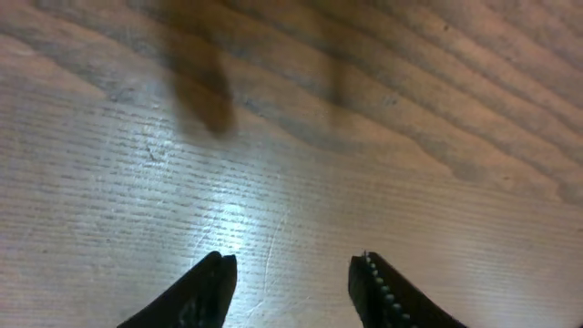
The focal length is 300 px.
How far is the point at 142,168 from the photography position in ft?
0.390

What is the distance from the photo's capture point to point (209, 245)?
14.2 centimetres

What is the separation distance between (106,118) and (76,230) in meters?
0.054

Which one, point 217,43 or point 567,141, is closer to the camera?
point 217,43

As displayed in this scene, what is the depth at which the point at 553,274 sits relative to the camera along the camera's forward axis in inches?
8.63

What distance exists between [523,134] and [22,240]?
240mm

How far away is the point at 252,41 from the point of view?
10.7 cm

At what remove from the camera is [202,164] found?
12.4cm

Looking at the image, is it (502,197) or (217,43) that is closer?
(217,43)

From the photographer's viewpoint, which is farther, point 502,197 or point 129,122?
point 502,197

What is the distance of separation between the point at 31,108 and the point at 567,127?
24.5cm

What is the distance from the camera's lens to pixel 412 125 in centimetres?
13.6

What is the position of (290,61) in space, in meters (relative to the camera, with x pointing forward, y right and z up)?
(0.113, -0.001, 0.039)

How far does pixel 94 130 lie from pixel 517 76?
18.3 cm

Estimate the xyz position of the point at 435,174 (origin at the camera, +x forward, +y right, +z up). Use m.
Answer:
(0.152, 0.073, -0.005)

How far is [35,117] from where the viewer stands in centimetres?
10.3

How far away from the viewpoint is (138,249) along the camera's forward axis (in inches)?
5.32

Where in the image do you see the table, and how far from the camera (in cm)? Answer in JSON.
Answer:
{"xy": [228, 219], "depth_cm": 13.8}
